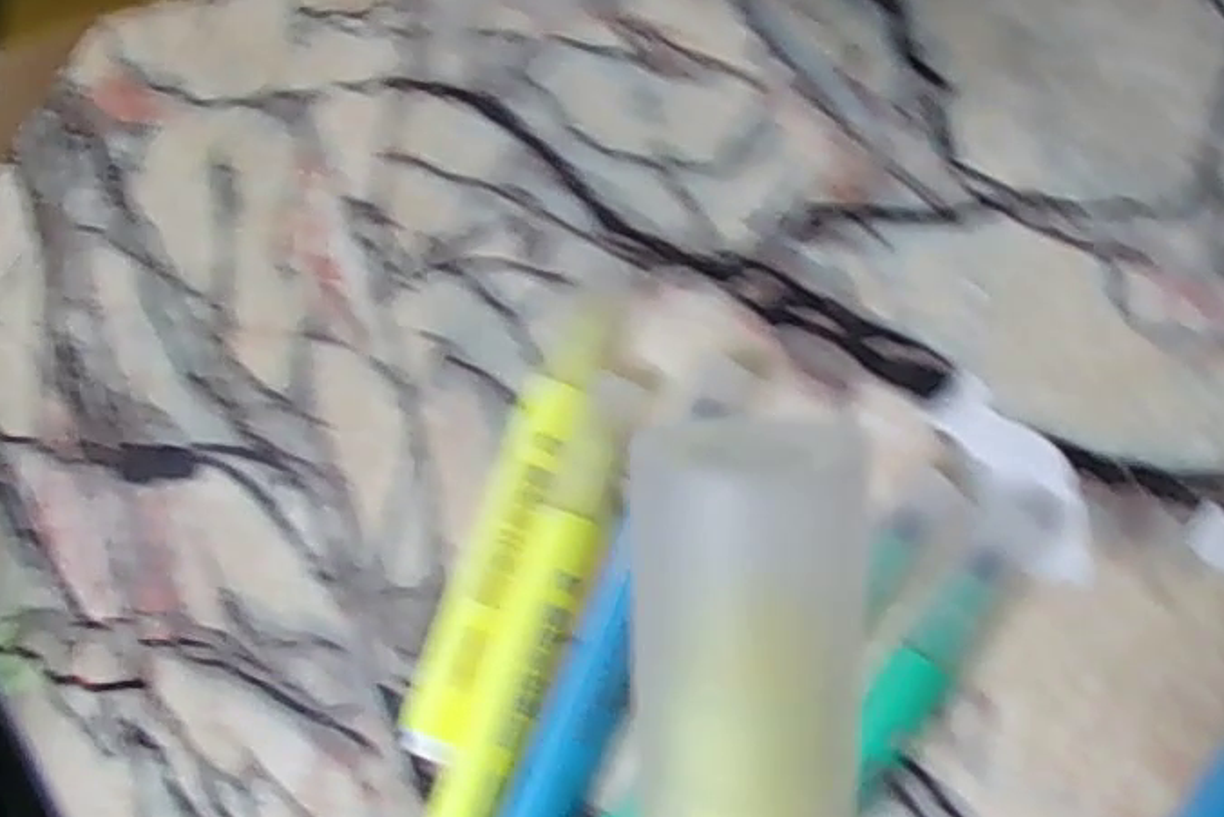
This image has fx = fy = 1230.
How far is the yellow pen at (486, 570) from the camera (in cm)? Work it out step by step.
Real size ≈ 12.5 cm
Opposite edges: (410, 750), (602, 299)
Size in the image = sqrt((602 - 410)^2 + (750 - 299)^2) = 490 px
Depth = focal length * real size / size in the image = 1230 * 12.5 / 490 = 31.4 cm
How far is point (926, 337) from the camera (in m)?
0.276
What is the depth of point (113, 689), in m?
0.343
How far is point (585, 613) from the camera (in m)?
0.278
